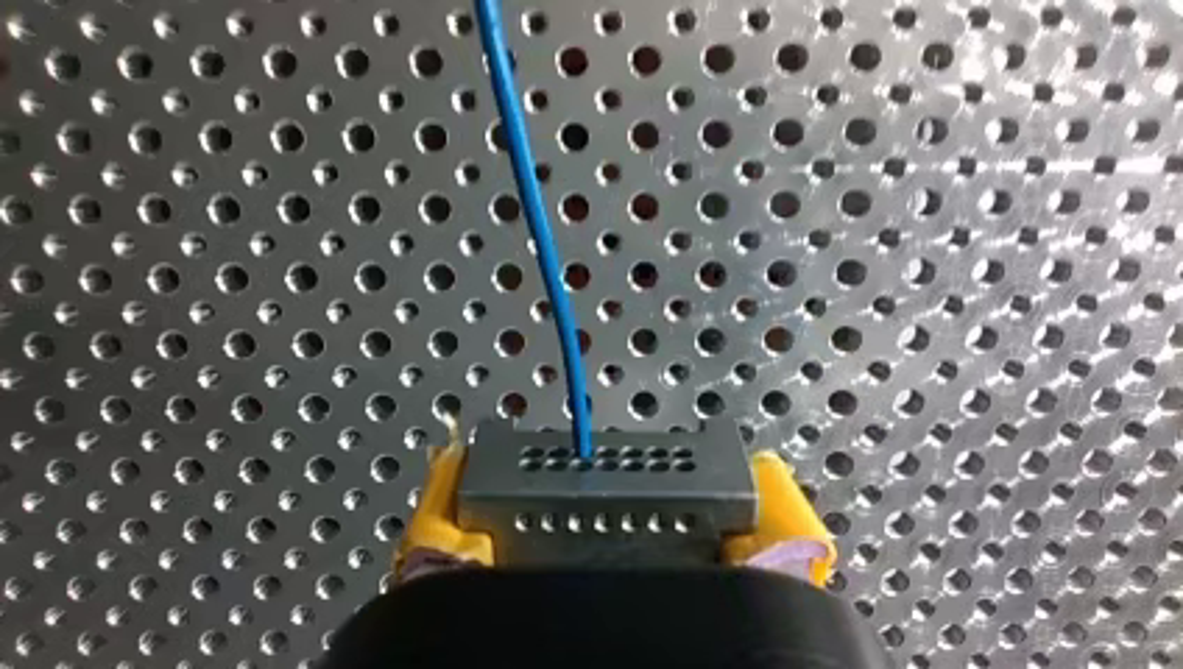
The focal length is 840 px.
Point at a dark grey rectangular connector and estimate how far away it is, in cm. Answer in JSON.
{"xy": [643, 505], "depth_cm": 11.3}
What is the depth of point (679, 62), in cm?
23.3
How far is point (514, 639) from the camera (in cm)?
7.7
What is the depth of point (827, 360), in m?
0.253
